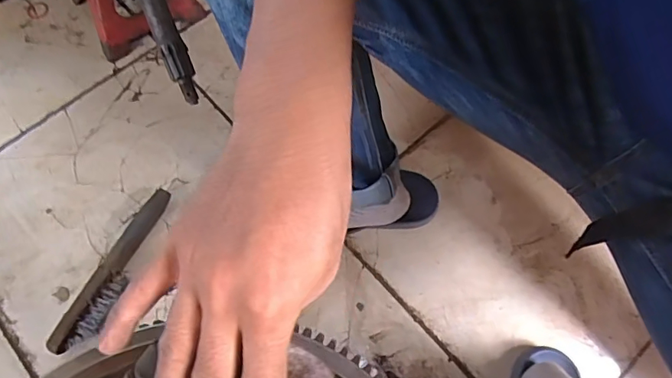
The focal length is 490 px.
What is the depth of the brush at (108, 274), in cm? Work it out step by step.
Opposite edges: (165, 190), (51, 352)
Physical span parallel to the image plane ≈ 26.3 cm
Apparent span = √((165 - 51)² + (352 - 190)²) = 198 px
Distance from the camera = focal length · physical span / apparent span = 490 · 26.3 / 198 = 65.1 cm
